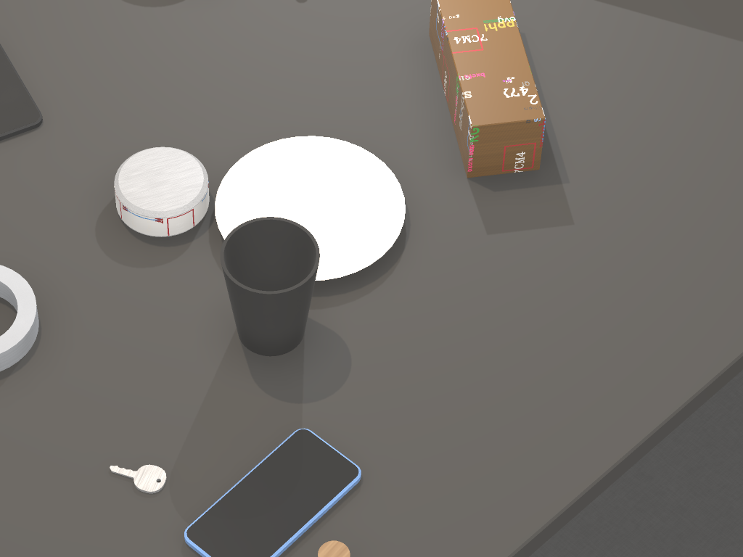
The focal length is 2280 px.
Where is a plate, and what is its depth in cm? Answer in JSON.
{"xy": [318, 198], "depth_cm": 209.2}
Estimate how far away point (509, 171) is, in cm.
212.0
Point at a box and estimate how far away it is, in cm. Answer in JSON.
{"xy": [487, 85], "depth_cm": 209.4}
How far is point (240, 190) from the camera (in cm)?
208.6
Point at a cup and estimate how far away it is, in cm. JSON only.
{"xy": [270, 267], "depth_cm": 198.5}
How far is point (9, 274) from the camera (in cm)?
200.2
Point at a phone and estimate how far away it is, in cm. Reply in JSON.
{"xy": [275, 500], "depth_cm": 188.0}
